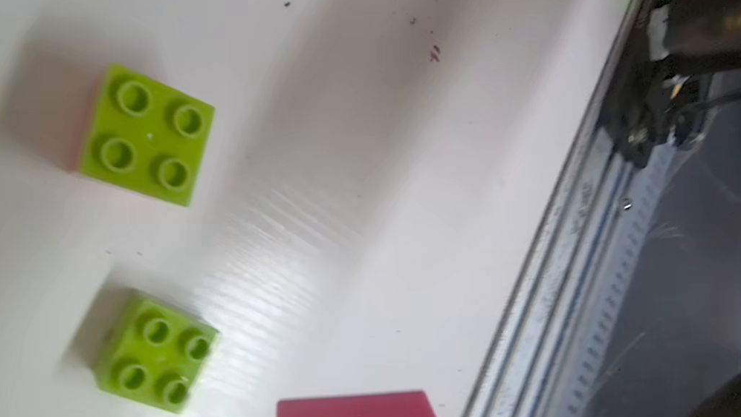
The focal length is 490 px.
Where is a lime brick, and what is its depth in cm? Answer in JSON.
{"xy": [149, 125], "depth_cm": 14.4}
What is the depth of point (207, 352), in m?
0.18
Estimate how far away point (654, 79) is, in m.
0.37
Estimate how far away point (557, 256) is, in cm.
34.3
